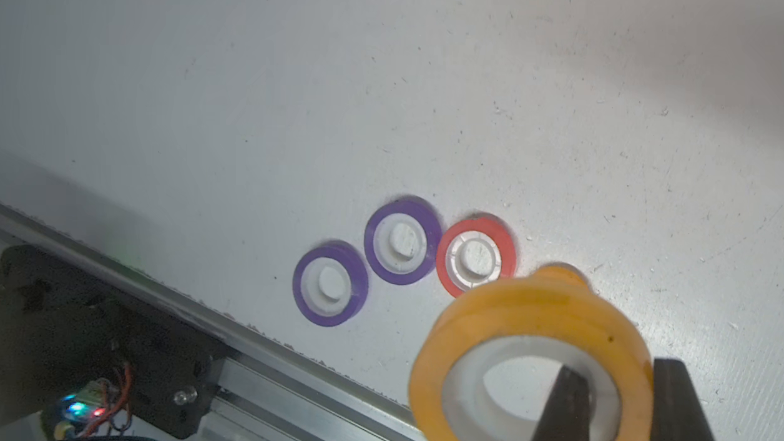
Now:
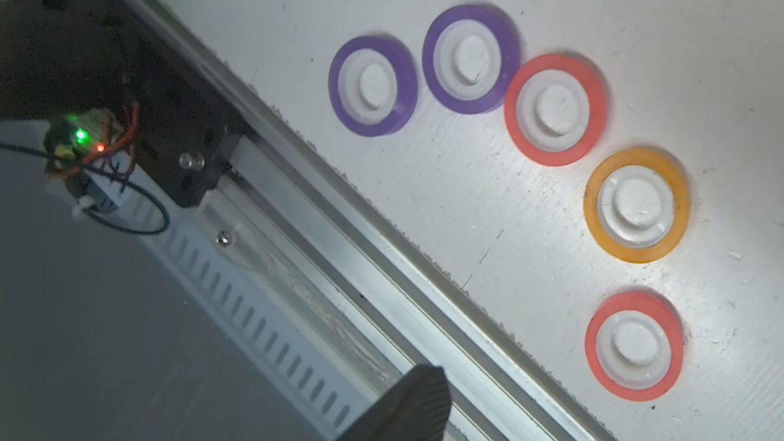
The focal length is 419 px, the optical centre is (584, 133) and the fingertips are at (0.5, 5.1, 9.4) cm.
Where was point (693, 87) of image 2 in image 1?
[569, 212]
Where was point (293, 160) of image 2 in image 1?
[274, 363]
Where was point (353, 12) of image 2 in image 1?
[302, 230]
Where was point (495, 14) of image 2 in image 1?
[414, 201]
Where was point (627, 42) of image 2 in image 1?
[515, 194]
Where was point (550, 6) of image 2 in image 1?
[453, 184]
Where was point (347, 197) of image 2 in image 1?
[327, 379]
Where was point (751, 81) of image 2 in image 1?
[606, 197]
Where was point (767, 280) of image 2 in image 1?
[661, 334]
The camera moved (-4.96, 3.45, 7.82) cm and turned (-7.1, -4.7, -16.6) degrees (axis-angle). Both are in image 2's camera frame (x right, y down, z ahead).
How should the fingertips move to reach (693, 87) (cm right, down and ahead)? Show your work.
In image 1: (569, 212)
Lens distortion: small
Without the rotation = (569, 212) rotated by (7.1, 4.7, 16.6) degrees = (589, 157)
Parallax in x = 589 − 693 = -104 px
Pixels from centre = 589 − 584 = 5 px
Depth = (focal length × move right − pixels from centre × move ahead) / parallax = (419 × (-4.96) − 5 × 7.82) / (-104) = (-2078.24 − 39.1) / (-104) = -2117.34 / (-104) = 20.4 cm
Right of the camera = (x − centre x) × depth / focal length = (693 − 584) × 20.4 / 419 = 5.3 cm
Down from the camera = (y − centre y) × depth / focal length = (87 − 133) × 20.4 / 419 = -2.2 cm
From the fingertips = (right, down, depth) − fingertips = (5.3, -2.2, 20.4) − (0.5, 5.1, 9.4) = (4.8, -7.3, 11.0) cm
Between the fingers? no
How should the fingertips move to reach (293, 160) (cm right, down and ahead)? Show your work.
In image 1: (274, 363)
Lens distortion: small, but non-square pixels can throw off triangulation
Estimated depth ≈ 25.5 cm
Right of the camera ≈ -17.9 cm
Down from the camera ≈ 1.5 cm
From the fingertips = (right, down, depth) − fingertips = (-17.9, 1.5, 25.5) − (0.5, 5.1, 9.4) = (-18.4, -3.6, 16.1) cm
Between the fingers? no
